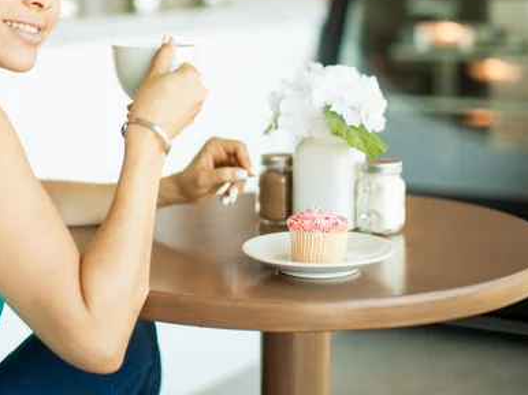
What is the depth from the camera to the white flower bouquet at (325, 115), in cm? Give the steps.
Edges: (271, 93), (386, 121)
Physical size across the line of sight ≈ 14.3 cm
Size in pixels = √((386 - 271)² + (121 - 93)²) = 118 px
Focal length ≈ 1780 px
Distance from the camera = focal length · physical size / size in pixels = 1780 · 14.3 / 118 = 215.7 cm
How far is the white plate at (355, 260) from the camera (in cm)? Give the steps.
Edges: (242, 252), (394, 252)
Physical size across the line of sight ≈ 17.4 cm
Size in pixels = 394 - 242 = 152 px
Distance from the camera = focal length · physical size / size in pixels = 1780 · 17.4 / 152 = 203.8 cm
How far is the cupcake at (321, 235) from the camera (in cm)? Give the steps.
Edges: (287, 228), (348, 228)
Physical size across the line of sight ≈ 6.8 cm
Size in pixels = 348 - 287 = 61 px
Distance from the camera = focal length · physical size / size in pixels = 1780 · 6.8 / 61 = 198.4 cm
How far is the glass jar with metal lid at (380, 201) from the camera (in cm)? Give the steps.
Edges: (382, 157), (381, 235)
Physical size across the line of sight ≈ 9.6 cm
Size in pixels = √((382 - 381)² + (235 - 157)²) = 78 px
Distance from the camera = focal length · physical size / size in pixels = 1780 · 9.6 / 78 = 219.1 cm
